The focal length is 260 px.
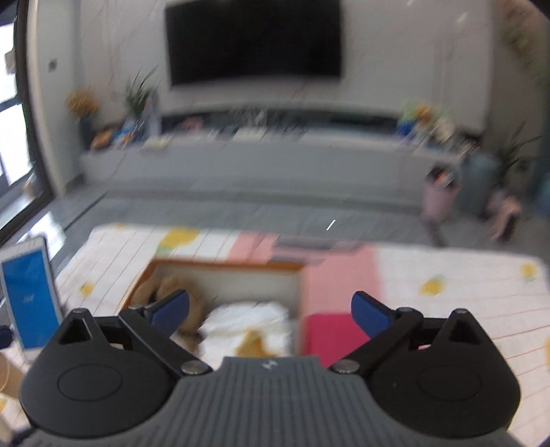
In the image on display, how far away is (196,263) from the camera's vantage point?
13.08 inches

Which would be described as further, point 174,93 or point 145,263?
point 174,93

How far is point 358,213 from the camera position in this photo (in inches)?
53.20

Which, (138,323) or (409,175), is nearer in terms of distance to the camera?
(138,323)

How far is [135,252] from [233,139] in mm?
1242

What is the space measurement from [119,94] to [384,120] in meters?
2.10

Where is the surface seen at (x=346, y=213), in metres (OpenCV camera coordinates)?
(0.409, -0.101, 1.364)

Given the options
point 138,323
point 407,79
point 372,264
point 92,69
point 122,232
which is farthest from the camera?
point 92,69

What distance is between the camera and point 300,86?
4.930 feet

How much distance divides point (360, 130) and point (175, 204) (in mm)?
1334

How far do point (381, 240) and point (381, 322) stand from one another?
3.792 feet

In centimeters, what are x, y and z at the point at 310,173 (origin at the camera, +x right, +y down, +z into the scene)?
(24.4, -36.9, 159.3)

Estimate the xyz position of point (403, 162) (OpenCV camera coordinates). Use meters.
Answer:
(0.823, -0.432, 1.422)

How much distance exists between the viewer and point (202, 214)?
1417mm

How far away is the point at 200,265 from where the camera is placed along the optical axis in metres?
0.33

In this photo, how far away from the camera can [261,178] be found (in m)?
1.68

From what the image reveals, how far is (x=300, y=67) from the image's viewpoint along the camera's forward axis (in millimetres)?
1348

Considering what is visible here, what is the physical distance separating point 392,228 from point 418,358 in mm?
1324

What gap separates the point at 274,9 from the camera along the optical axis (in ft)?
3.69

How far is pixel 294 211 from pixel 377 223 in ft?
1.49

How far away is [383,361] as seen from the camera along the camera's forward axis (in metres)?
0.06

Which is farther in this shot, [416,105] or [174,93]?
[174,93]

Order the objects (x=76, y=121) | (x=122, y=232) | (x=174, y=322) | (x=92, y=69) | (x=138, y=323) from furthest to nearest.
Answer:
(x=76, y=121)
(x=92, y=69)
(x=122, y=232)
(x=174, y=322)
(x=138, y=323)
